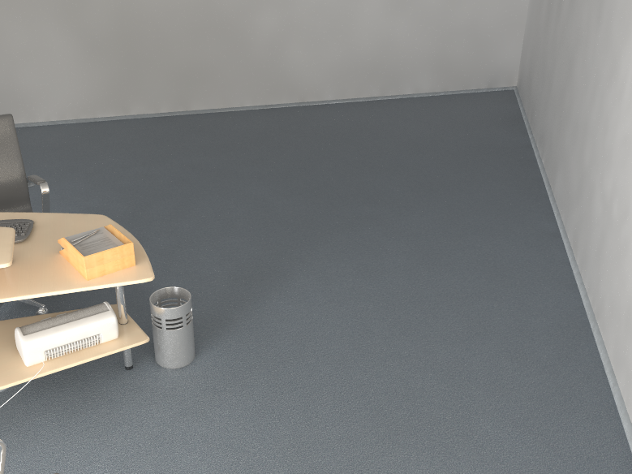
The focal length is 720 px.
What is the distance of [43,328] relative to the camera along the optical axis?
10.7 ft

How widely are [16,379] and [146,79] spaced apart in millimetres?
4639

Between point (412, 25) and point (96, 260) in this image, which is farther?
point (412, 25)

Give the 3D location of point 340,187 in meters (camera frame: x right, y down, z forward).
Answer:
(0.20, -0.41, 5.87)

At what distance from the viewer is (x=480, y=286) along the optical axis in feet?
14.8

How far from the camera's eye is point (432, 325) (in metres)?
4.11

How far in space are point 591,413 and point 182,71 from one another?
532cm

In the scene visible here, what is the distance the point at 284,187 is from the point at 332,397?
2.60 metres

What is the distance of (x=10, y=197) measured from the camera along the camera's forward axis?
412 centimetres

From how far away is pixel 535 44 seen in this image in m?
7.43

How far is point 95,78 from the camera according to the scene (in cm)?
708

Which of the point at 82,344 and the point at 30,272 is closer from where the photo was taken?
the point at 30,272

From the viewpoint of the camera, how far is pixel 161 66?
23.7 feet

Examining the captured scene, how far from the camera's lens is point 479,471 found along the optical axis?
3128mm

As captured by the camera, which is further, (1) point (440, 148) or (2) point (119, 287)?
(1) point (440, 148)

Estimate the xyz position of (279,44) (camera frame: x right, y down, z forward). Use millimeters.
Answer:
(-381, -2012, 7495)

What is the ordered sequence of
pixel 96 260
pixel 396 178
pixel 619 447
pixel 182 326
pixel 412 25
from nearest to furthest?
pixel 96 260, pixel 619 447, pixel 182 326, pixel 396 178, pixel 412 25

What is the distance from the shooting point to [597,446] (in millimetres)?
3277

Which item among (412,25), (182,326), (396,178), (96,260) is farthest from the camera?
(412,25)

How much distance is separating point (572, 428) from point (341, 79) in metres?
5.29

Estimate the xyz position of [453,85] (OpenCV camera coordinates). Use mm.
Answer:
(1592, -1757, 8350)

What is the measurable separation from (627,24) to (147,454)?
3.40 meters

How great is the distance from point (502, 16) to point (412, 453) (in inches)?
246
